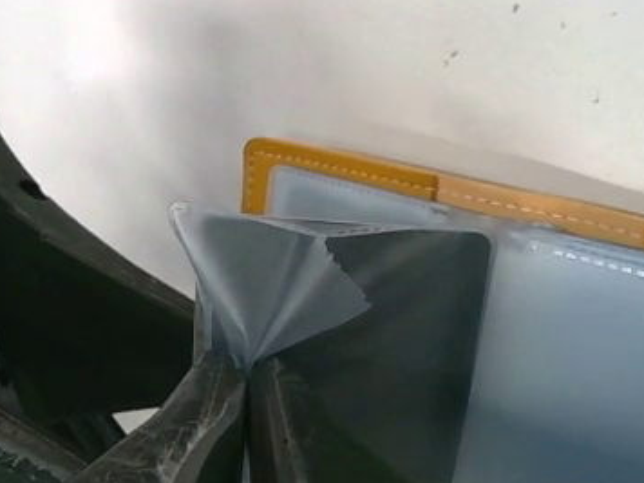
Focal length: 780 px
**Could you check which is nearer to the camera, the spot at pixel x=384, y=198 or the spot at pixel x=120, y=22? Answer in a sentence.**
Of the spot at pixel x=384, y=198 and the spot at pixel x=120, y=22, nearest the camera position is the spot at pixel x=384, y=198.

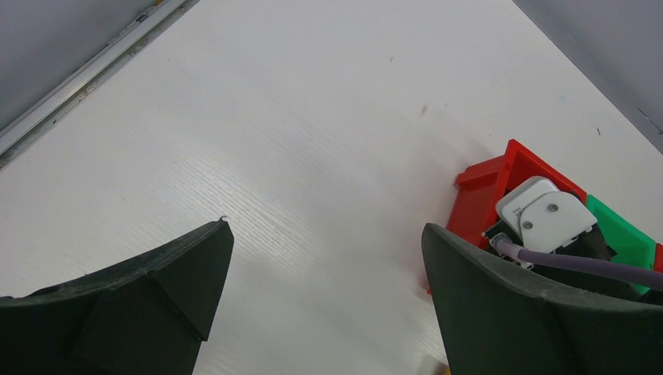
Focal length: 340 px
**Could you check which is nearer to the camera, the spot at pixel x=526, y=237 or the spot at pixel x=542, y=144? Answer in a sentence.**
Of the spot at pixel x=526, y=237 and the spot at pixel x=542, y=144, nearest the camera position is the spot at pixel x=526, y=237.

